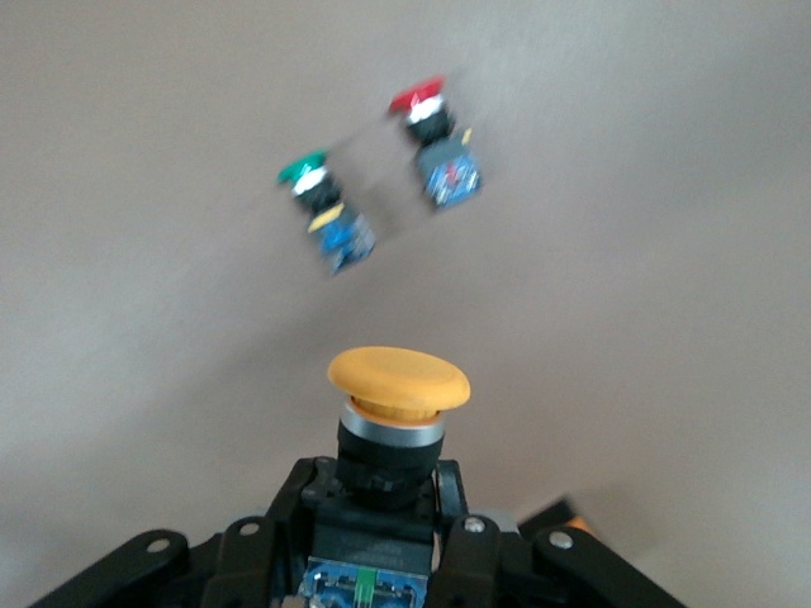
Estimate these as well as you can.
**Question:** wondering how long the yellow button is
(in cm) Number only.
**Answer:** 3.8

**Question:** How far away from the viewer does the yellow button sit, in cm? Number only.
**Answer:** 12.8

